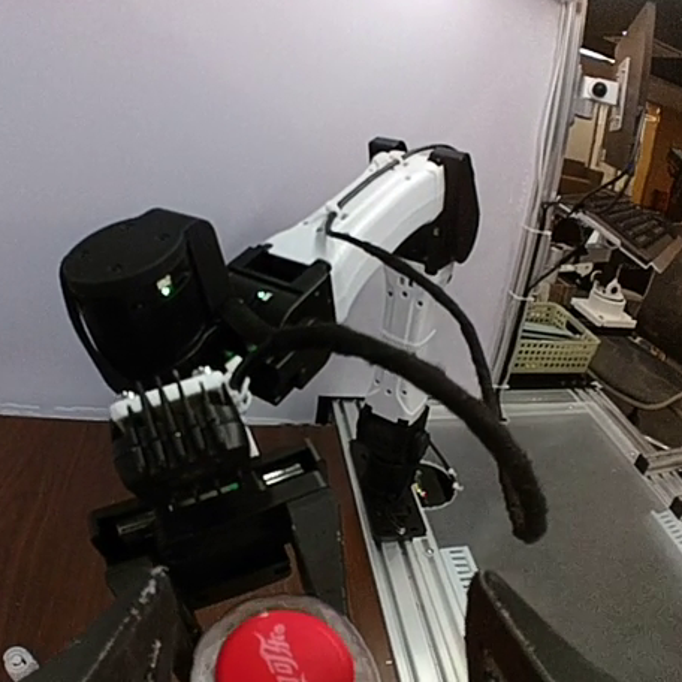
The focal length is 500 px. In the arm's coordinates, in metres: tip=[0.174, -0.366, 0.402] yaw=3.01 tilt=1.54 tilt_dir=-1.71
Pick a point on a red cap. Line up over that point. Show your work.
Red cap: at (280, 645)
Going straight down, the gripper lands at: (319, 612)
Gap right in the picture ~ -0.007 m
Gap up in the picture ~ -0.007 m
Picture right, in the arm's axes = (cos(yaw), sin(yaw)) = (cos(3.01), sin(3.01)) = (-0.991, 0.131)
Picture up, in the arm's axes = (-sin(yaw), cos(yaw)) = (-0.131, -0.991)
Move = gap right * picture right + gap up * picture up = -0.007 * (-0.991, 0.131) + (-0.007) * (-0.131, -0.991) = (0.008, 0.006) m
Target = tip + move = (0.174, -0.366) + (0.008, 0.006) = (0.182, -0.360) m
Length of the move = sqrt(0.008**2 + 0.006**2) = 0.010 m
Already lined up (within 0.02 m)? 0.010 < 0.02, so yes
